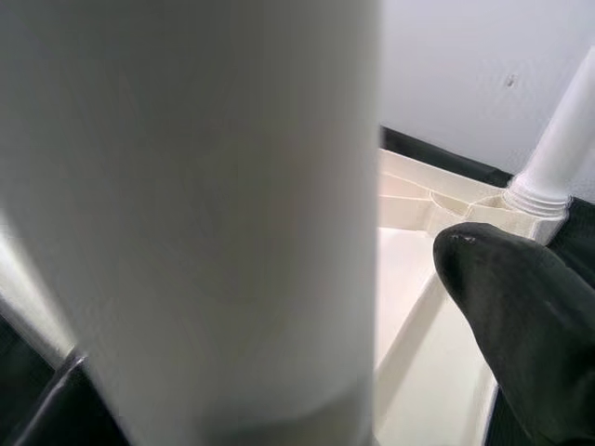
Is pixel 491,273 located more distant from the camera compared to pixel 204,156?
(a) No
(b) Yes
(b)
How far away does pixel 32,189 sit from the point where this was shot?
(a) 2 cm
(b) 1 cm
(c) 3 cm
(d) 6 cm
(d)
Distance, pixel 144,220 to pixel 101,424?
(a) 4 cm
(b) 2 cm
(a)
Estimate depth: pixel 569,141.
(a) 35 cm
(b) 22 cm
(a)
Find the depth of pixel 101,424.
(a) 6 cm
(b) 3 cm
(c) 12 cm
(a)
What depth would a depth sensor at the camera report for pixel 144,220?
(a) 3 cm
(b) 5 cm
(b)
